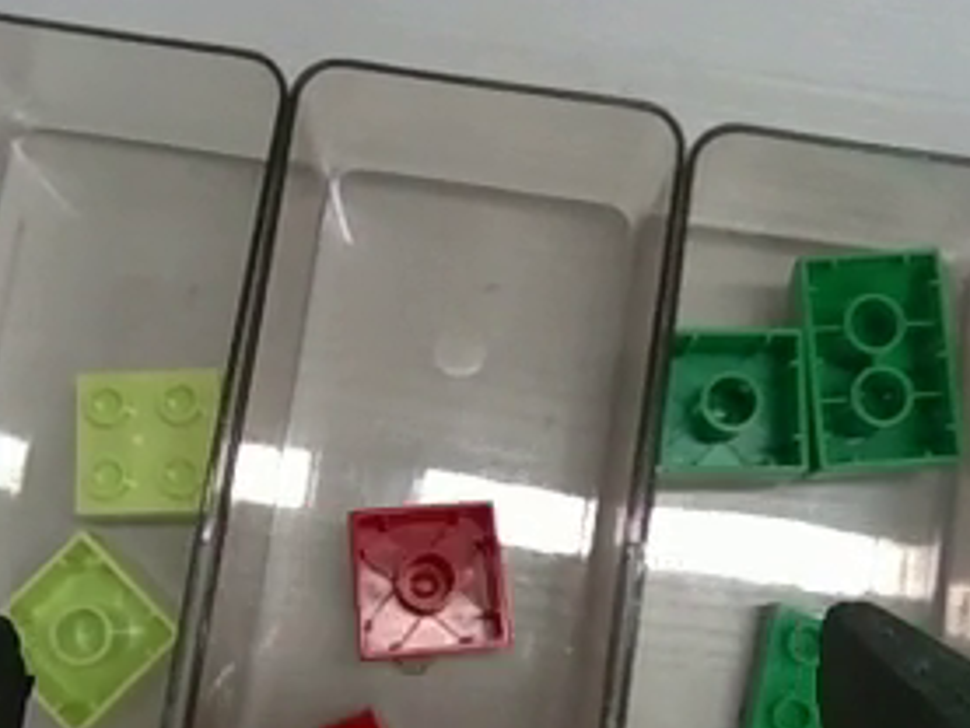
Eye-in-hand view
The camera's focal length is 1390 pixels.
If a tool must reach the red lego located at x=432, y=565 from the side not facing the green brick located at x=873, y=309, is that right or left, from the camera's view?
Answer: Left
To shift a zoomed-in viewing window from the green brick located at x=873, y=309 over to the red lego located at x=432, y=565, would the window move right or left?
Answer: Left
